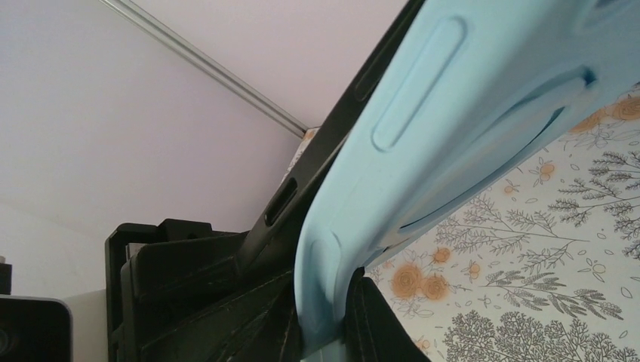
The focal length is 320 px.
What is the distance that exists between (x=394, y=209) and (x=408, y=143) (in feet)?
0.043

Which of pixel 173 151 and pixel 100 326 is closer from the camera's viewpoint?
pixel 100 326

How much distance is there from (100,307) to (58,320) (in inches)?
1.31

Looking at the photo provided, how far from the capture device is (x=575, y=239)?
29.5 centimetres

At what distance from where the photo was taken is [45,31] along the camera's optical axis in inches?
24.02

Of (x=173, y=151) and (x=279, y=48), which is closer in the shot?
(x=279, y=48)

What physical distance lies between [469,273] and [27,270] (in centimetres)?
77.6

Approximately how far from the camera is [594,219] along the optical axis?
29.1 centimetres

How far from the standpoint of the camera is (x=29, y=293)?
62.0cm

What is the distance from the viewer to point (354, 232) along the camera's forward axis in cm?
6.4

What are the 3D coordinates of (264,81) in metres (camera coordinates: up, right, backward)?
(0.232, -0.129, -0.735)

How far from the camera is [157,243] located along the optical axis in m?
0.122

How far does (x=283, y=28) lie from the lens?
0.507m

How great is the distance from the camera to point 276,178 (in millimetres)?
878

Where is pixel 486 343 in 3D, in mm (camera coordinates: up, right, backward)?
(-154, 159, -309)

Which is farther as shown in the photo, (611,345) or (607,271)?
(607,271)

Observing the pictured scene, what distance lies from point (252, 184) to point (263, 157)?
0.077m
